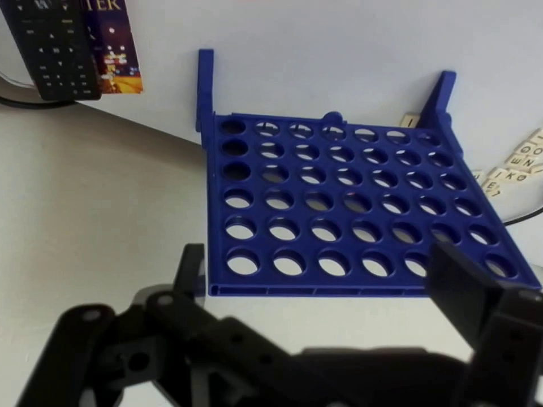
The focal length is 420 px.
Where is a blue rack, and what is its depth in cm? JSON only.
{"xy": [336, 194], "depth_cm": 29.4}
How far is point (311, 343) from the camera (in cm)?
47.3
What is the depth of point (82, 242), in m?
0.404
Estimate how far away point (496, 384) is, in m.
0.076
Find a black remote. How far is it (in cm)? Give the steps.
Position in the image: (45, 21)
Edges: (22, 56), (88, 39)
Apparent span = √((88 − 22)² + (56 − 39)²) = 68 px
Real span ≈ 5.8 cm
Depth = focal length × real span / apparent span = 420 × 5.8 / 68 = 35.8 cm
